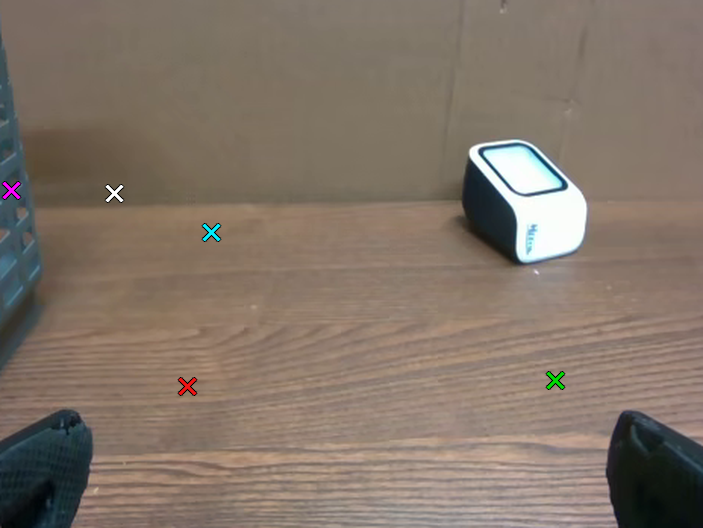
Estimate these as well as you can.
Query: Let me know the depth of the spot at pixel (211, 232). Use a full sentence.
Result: From the lens, the spot at pixel (211, 232) is about 54.7 centimetres away.
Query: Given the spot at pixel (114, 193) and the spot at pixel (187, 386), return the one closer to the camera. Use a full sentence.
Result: Measured from the camera, the closer of the spot at pixel (114, 193) and the spot at pixel (187, 386) is the spot at pixel (187, 386).
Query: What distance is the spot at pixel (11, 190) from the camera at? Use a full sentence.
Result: Seen from the camera, the spot at pixel (11, 190) lies at a depth of 35.2 centimetres.
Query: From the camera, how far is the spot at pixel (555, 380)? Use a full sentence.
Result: The camera is separated from the spot at pixel (555, 380) by 35.4 centimetres.
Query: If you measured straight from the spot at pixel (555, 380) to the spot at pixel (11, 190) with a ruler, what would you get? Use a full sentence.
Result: The actual distance between the spot at pixel (555, 380) and the spot at pixel (11, 190) is close to 41.7 centimetres.
